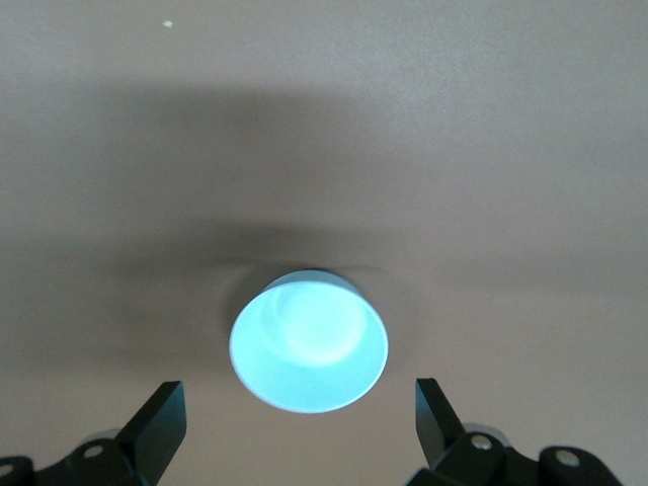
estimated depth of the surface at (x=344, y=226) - 12.4in
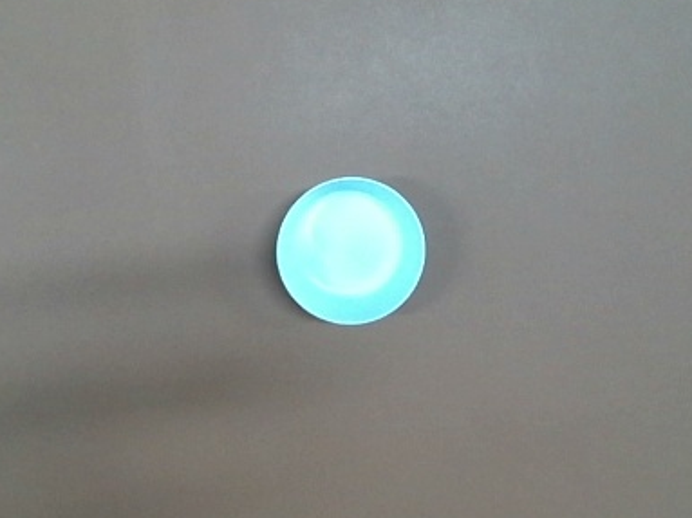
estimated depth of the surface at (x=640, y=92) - 23.6in
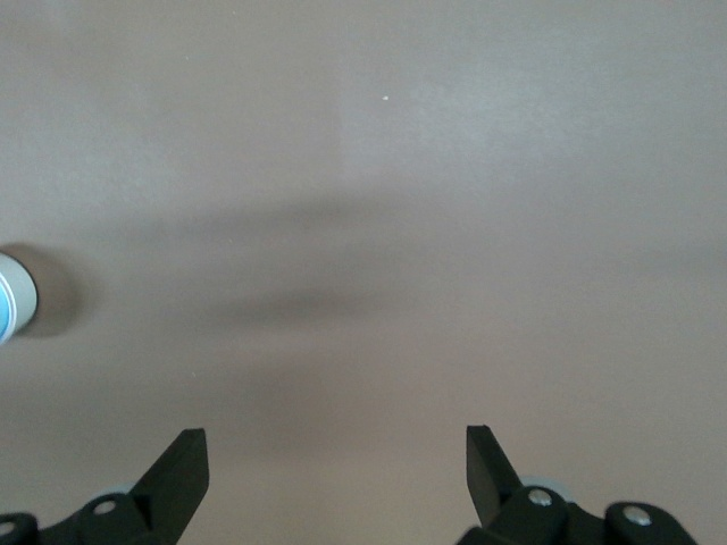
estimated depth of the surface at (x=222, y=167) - 19.0in
